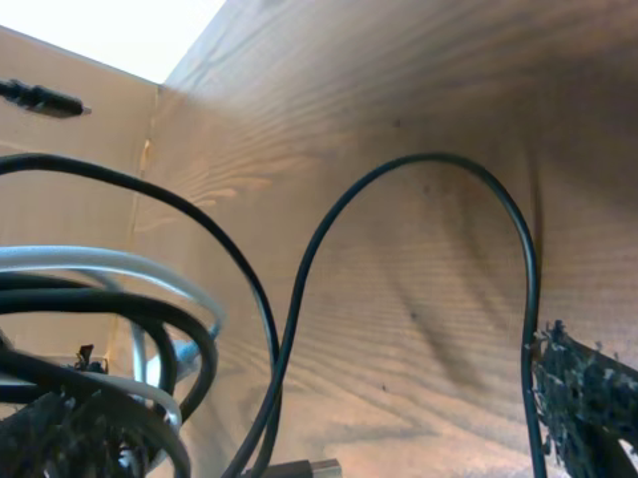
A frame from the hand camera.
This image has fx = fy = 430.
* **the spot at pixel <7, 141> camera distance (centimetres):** 77.8
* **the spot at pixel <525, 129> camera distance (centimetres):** 21.4
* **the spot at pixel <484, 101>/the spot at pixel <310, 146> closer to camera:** spot at pixel <484, 101>
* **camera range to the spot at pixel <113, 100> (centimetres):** 89.1
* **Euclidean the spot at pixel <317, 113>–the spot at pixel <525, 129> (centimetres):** 20.2
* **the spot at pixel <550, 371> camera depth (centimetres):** 8.8
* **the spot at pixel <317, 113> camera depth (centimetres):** 37.7
